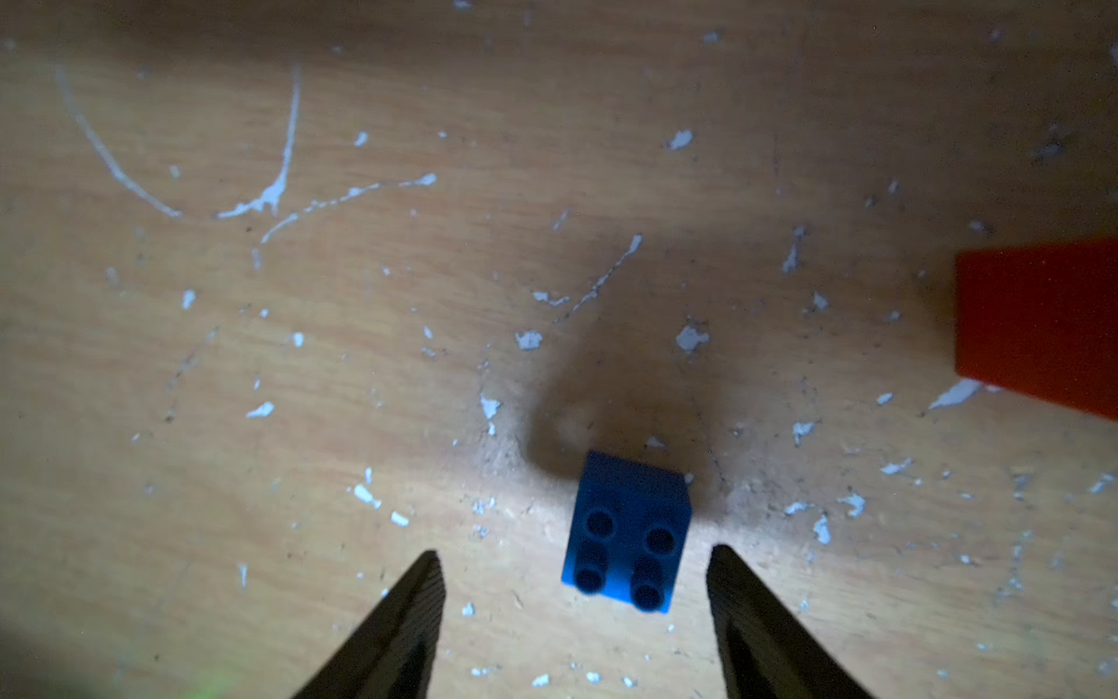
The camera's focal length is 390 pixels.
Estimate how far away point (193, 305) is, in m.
0.143
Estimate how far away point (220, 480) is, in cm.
15.2
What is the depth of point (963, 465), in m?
0.110
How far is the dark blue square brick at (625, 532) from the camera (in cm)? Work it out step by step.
Actual size ≈ 3.0 cm
Opposite edges: (572, 520), (683, 546)
Size in the image = √((683 - 572)² + (546 - 520)²) = 114 px
Distance from the camera = focal length × actual size / size in the image = 390 × 3.0 / 114 = 10.3 cm
